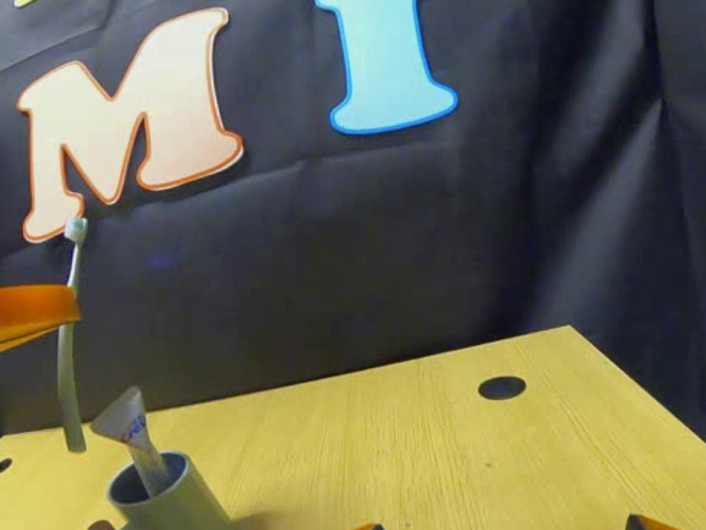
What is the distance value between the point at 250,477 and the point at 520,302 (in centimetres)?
48.3

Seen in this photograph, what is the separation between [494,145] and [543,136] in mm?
82

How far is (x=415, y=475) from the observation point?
366mm

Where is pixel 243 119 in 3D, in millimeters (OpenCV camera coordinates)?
(-171, -237, 629)

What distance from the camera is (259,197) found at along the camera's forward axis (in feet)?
2.10

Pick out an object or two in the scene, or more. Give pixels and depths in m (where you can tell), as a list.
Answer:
- white toothpaste tube [134, 433]
- wooden counter [504, 526]: 0.271 m

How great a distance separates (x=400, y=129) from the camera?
63.0 centimetres

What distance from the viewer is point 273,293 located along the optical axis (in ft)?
2.16

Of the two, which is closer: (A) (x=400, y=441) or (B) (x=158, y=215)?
(A) (x=400, y=441)

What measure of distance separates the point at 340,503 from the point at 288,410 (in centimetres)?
23.9

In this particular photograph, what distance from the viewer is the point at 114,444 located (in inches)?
21.23

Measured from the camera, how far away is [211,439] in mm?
545

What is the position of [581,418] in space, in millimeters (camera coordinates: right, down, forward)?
(217, 168, 387)

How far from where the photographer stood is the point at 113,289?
0.65 meters

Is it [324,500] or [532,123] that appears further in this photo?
[532,123]

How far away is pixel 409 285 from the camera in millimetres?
663

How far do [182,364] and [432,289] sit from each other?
1.325 feet

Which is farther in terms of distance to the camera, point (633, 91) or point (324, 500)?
point (633, 91)
